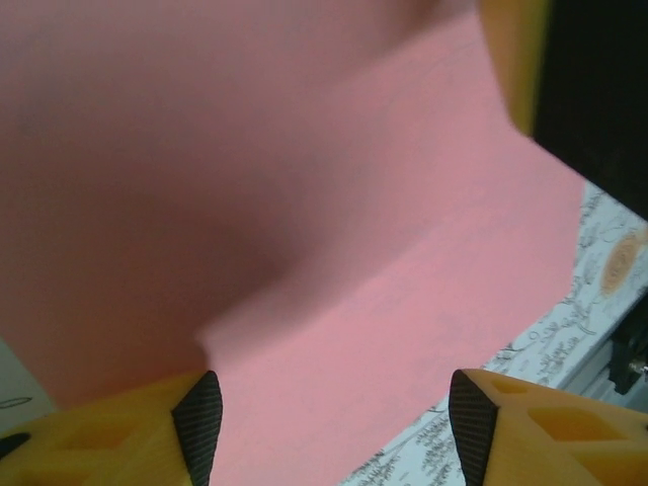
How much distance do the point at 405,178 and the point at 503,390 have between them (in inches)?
2.33

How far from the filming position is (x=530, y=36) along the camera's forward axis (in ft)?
0.21

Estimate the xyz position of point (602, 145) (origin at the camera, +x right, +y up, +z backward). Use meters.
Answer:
(0.046, 0.017, -0.066)

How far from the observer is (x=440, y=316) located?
142 millimetres

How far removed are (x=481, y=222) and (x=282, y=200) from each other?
0.08 m

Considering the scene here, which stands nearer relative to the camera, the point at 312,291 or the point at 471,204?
the point at 312,291

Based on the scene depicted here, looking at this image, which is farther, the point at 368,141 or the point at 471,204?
the point at 471,204

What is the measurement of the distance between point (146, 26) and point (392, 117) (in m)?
0.06

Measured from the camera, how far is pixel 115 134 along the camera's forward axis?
6.9cm

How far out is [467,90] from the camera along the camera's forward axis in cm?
11.3

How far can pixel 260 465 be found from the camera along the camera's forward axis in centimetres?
11.6

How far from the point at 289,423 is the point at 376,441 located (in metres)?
0.05

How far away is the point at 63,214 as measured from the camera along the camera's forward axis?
0.225 ft

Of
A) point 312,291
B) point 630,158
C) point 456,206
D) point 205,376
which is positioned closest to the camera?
point 630,158

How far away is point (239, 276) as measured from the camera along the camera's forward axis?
9.2 centimetres

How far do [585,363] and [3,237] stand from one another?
0.972 feet

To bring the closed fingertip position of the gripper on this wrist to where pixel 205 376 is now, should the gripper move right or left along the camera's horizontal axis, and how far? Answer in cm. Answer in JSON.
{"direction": "left", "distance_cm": 2.8}

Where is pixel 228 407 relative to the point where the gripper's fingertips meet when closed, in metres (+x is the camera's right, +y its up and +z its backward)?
(-0.028, -0.008, -0.009)

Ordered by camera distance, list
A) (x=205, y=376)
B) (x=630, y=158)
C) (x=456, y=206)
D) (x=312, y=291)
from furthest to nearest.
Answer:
(x=456, y=206) → (x=312, y=291) → (x=205, y=376) → (x=630, y=158)

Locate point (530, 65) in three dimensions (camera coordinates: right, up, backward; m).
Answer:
(0.035, 0.031, -0.068)

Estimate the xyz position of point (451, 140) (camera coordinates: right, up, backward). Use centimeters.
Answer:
(3.6, 3.0, -11.5)

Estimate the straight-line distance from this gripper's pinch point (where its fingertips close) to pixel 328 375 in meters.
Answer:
0.03

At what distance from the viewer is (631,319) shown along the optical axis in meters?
0.27

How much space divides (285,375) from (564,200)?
0.445 ft

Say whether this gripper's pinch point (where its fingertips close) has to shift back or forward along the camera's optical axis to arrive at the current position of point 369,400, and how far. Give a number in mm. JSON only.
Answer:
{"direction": "forward", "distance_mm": 41}

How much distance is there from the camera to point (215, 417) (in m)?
0.09
